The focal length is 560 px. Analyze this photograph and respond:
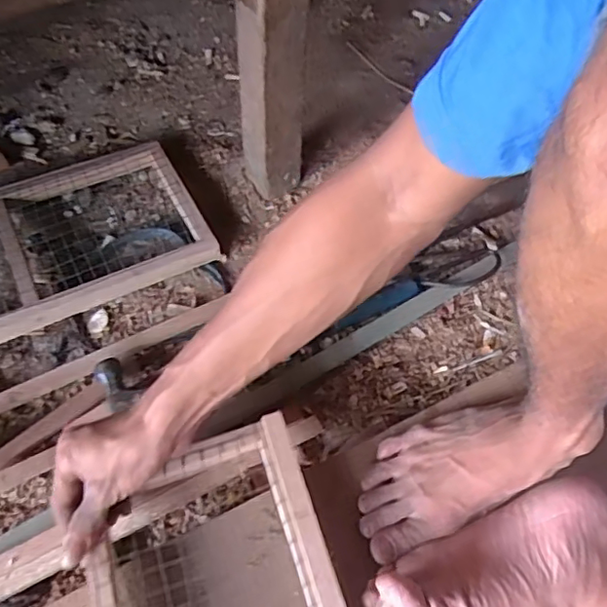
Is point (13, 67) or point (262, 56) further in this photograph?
point (13, 67)

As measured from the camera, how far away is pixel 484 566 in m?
0.40

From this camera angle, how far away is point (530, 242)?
0.24 meters

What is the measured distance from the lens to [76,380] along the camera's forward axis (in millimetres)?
569

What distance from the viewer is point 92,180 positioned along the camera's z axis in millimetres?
687

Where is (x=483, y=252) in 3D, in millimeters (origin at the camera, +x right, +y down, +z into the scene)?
(206, -58, 640)

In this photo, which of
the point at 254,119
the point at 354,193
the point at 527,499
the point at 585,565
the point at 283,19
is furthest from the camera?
the point at 254,119

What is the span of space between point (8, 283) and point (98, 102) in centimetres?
30.2

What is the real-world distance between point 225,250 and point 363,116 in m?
0.29

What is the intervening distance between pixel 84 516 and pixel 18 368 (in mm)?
241

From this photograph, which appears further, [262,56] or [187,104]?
[187,104]

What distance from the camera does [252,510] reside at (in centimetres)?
46.7

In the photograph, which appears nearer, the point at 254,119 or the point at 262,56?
the point at 262,56

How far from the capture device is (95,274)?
599 mm

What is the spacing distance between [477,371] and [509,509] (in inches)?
6.54

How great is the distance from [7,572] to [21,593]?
22mm

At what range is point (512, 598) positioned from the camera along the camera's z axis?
1.256 ft

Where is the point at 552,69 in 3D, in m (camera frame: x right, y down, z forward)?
(0.115, -0.108, 0.259)

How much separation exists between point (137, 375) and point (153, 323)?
0.06 meters

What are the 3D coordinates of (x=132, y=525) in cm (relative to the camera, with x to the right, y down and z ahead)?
(-14.2, 18.5, 47.2)

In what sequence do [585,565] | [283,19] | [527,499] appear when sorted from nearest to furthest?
[585,565]
[527,499]
[283,19]

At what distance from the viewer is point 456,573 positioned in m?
0.40

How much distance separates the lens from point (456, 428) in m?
0.48
